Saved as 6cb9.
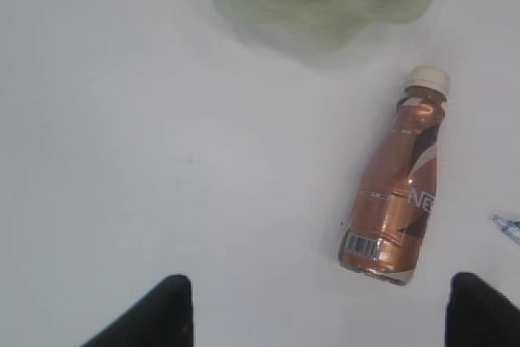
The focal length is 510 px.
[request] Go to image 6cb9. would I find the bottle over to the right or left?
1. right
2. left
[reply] 1
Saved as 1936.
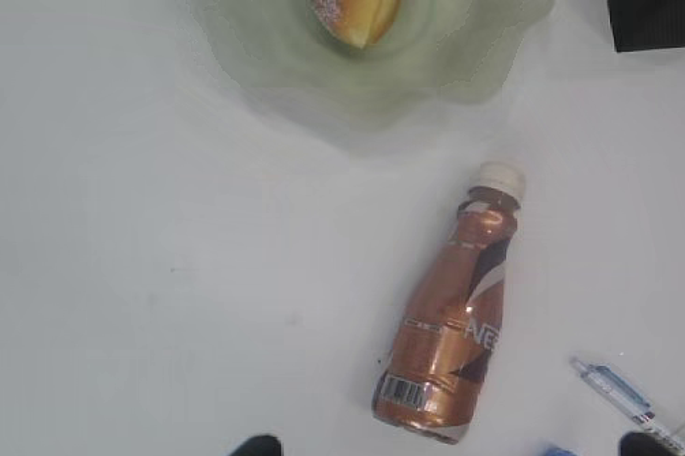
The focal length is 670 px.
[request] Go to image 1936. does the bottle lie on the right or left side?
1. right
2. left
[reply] 1
